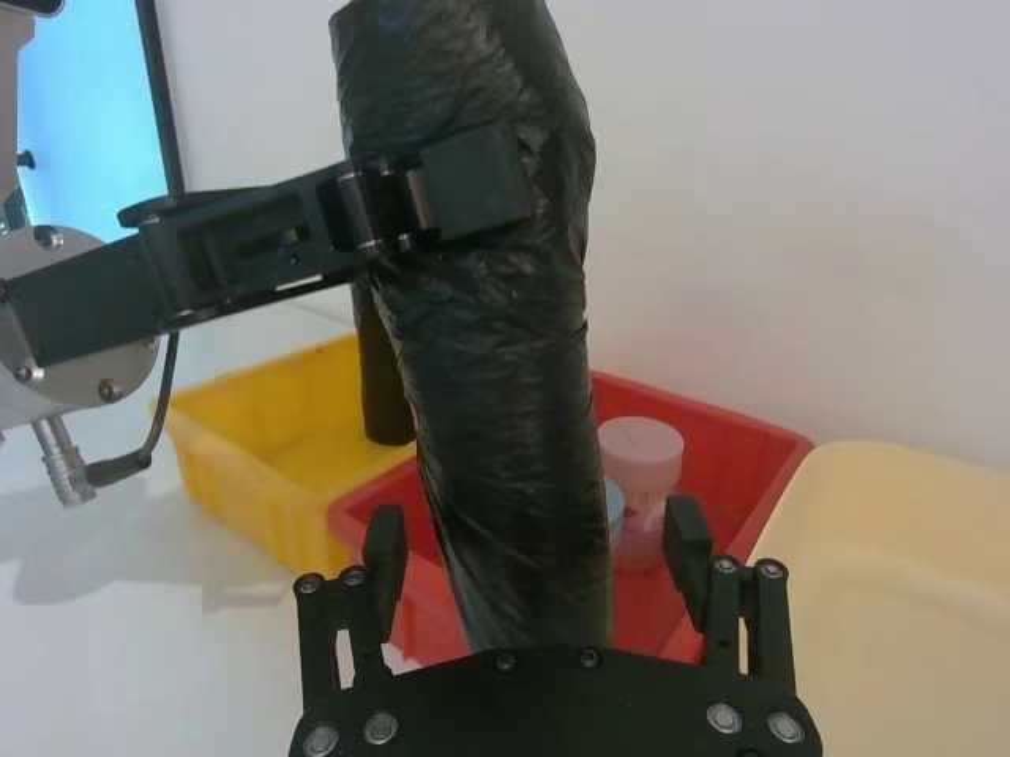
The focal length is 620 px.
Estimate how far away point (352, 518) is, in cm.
30.3
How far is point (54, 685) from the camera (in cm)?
30.2
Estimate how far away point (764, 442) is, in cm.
39.8
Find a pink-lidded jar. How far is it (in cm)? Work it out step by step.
Location: (643, 448)
Endpoints: (639, 419), (657, 564)
Apparent span = √((657 − 639)² + (564 − 419)²) = 146 px
True span ≈ 8.6 cm
Distance = focal length × true span ÷ apparent span = 620 × 8.6 ÷ 146 = 36.5 cm
